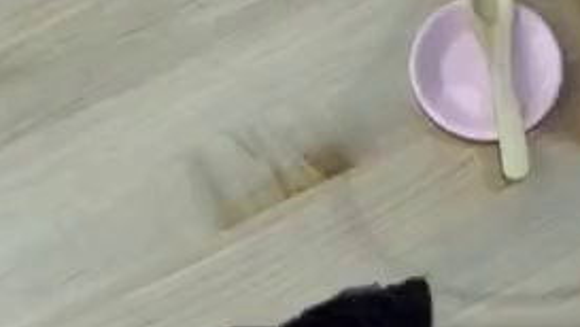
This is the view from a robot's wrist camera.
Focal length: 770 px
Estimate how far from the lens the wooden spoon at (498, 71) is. 38.8 centimetres
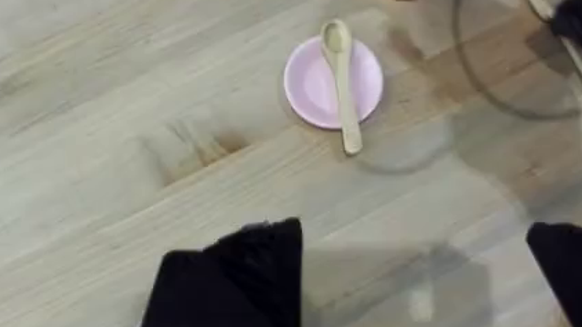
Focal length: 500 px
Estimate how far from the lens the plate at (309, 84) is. 41.2 centimetres
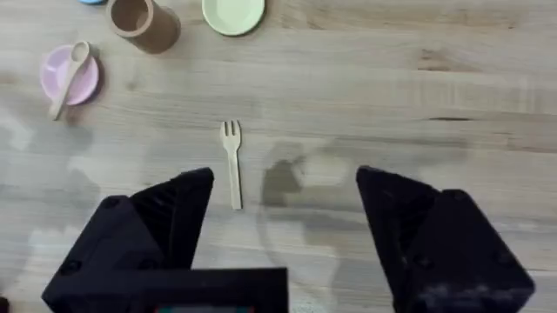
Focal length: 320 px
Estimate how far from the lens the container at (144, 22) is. 39.2 centimetres
